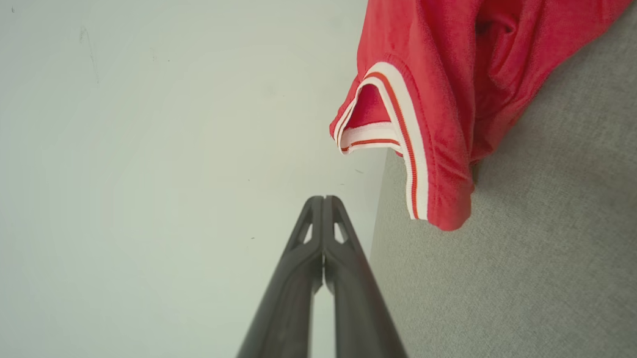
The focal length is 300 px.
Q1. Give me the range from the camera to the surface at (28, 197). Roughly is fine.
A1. 60 centimetres

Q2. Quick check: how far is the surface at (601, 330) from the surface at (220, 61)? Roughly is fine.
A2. 58 centimetres

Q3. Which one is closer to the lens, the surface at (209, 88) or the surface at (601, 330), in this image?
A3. the surface at (601, 330)

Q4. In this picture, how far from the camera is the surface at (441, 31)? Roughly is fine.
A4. 13 centimetres

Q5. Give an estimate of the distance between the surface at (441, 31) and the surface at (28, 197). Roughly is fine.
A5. 79 centimetres

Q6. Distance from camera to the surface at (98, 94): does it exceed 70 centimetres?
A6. no

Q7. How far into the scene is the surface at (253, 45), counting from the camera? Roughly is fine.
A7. 52 centimetres

